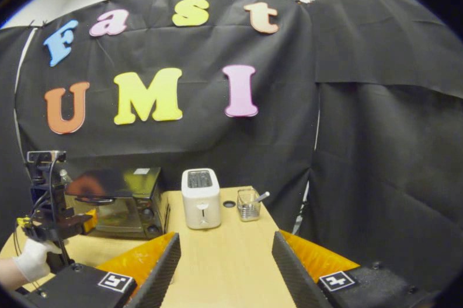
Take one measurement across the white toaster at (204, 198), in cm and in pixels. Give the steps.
Physical size: about 11.6 cm
Opposite edges: (183, 200), (219, 197)
Apparent size = sqrt((219 - 183)^2 + (200 - 197)^2) = 36 px
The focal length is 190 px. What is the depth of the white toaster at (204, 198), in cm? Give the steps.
Depth = focal length * physical size / apparent size = 190 * 11.6 / 36 = 61.2 cm
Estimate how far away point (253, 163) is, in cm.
100.4
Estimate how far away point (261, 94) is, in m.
0.88
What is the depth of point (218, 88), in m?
0.86
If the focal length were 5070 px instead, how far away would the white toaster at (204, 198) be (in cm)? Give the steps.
Depth = focal length * physical size / apparent size = 5070 * 11.6 / 36 = 1633.7 cm
